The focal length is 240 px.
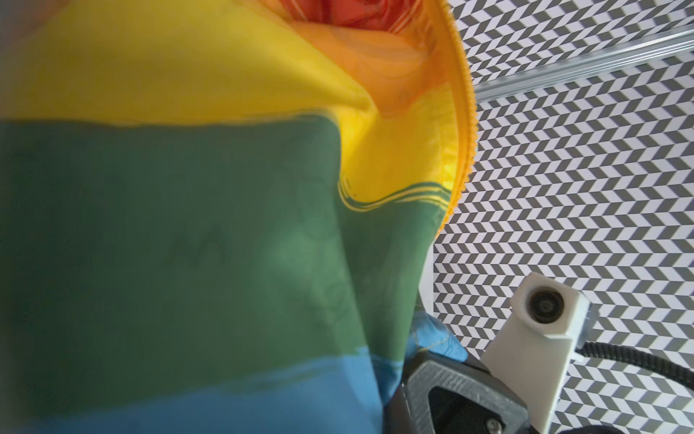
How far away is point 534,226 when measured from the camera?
1.871ft

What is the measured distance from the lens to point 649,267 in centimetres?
47.8

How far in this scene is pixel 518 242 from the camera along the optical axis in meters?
0.583

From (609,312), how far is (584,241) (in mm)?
143

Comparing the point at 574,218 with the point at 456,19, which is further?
the point at 574,218

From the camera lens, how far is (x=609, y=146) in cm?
51.5

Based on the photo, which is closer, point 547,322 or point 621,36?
point 547,322

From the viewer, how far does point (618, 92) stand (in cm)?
51.3

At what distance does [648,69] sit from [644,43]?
49 mm

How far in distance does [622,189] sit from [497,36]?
0.390 metres

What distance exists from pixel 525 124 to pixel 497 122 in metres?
0.060

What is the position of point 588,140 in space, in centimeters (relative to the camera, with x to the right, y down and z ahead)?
(47.0, -20.1, 53.1)

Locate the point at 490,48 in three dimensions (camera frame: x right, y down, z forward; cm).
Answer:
(25.8, -38.6, 53.2)

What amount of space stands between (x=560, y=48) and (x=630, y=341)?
0.585 m

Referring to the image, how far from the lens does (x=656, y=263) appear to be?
0.474 metres

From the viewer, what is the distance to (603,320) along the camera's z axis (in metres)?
0.509

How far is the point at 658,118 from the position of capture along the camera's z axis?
0.484 meters

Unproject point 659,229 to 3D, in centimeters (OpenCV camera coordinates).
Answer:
(56.2, -1.8, 47.4)

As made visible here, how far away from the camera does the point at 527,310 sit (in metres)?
0.155

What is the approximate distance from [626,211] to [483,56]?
0.431 meters
